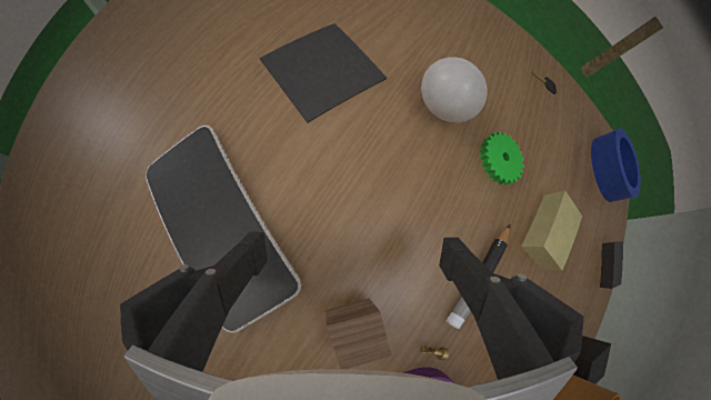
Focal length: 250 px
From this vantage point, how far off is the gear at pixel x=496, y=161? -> 20.5 centimetres
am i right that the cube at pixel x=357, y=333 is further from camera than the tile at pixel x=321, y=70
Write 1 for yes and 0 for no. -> 0
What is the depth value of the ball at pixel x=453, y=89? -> 16.5 centimetres
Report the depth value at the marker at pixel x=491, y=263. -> 18.8 centimetres
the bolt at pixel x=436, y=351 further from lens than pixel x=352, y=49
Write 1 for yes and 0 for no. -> 0
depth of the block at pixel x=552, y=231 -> 18.3 centimetres
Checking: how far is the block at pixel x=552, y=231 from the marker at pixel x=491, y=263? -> 7.1 centimetres
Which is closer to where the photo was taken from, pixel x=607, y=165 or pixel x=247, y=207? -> pixel x=247, y=207
